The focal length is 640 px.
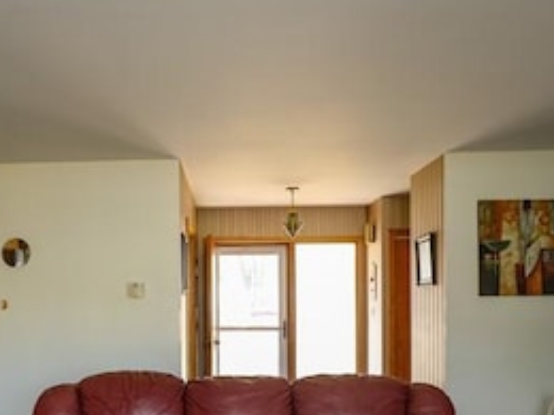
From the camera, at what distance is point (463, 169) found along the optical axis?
16.7 feet

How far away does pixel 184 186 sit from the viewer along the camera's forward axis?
215 inches

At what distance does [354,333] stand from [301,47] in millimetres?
5281

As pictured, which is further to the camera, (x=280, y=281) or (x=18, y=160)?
(x=280, y=281)

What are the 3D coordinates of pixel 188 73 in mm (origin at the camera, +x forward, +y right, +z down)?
(3243, -448, -642)

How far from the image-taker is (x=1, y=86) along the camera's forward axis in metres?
3.29

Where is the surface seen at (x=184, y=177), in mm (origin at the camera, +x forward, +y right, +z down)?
(5434, -796, -236)

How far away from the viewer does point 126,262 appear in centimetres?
489

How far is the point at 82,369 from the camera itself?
475 cm

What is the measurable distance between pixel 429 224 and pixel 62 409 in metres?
3.49

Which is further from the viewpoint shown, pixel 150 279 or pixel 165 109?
pixel 150 279

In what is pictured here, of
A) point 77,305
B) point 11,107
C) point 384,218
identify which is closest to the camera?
point 11,107

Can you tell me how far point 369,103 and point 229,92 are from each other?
2.70 ft

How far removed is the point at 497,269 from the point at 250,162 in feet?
6.64

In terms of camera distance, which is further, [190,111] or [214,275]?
[214,275]

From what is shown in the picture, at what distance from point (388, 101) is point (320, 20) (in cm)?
117

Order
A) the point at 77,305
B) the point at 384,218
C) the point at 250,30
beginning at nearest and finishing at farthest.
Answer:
the point at 250,30 < the point at 77,305 < the point at 384,218

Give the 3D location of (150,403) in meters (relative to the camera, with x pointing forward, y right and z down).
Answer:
(2.98, -0.62, 0.96)

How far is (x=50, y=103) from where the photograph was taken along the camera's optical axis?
3.57 metres

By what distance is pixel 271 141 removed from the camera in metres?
4.62

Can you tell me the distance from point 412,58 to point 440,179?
6.99 ft

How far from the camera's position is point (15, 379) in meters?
4.69

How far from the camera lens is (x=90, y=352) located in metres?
4.77
